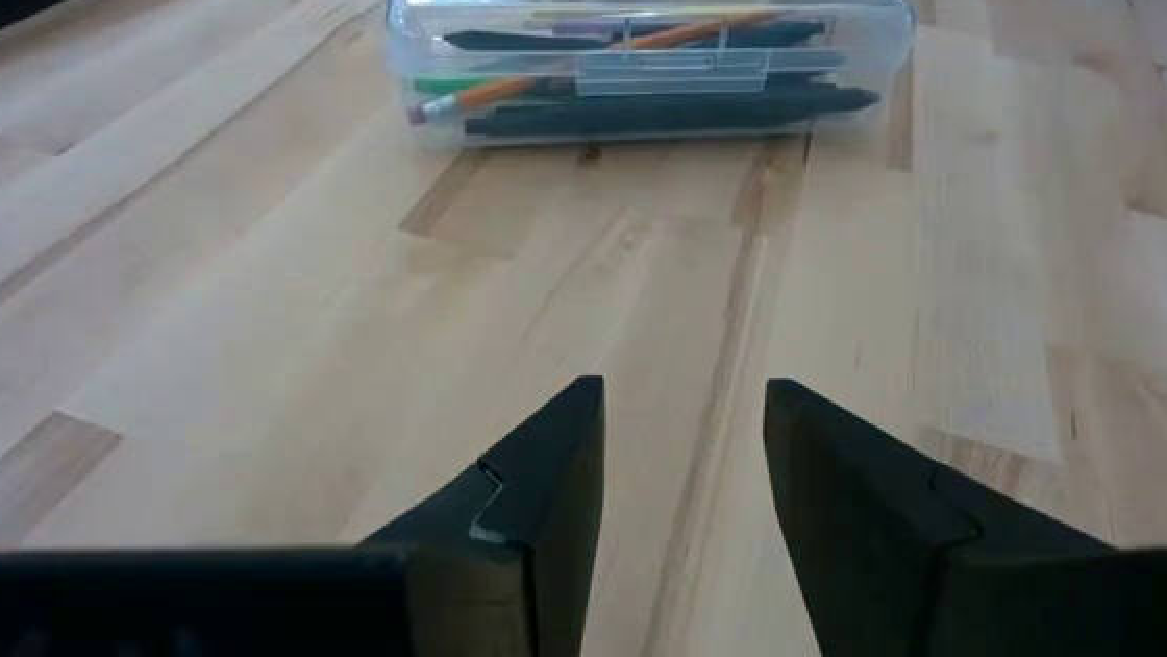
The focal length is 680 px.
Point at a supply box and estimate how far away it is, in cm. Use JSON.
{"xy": [599, 23], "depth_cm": 24.3}
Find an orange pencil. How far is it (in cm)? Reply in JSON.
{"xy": [482, 94], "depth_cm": 25.0}
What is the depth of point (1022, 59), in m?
0.348
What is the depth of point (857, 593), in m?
0.074
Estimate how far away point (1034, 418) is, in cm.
19.8
